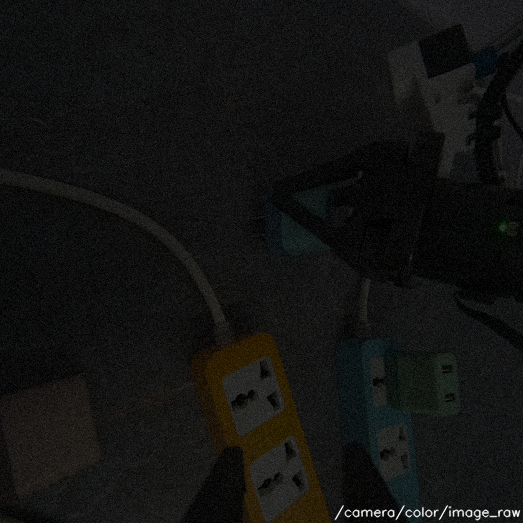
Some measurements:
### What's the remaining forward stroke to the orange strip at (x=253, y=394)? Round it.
3 in along the approach axis.

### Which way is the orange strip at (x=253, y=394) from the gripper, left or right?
The orange strip at (x=253, y=394)? left.

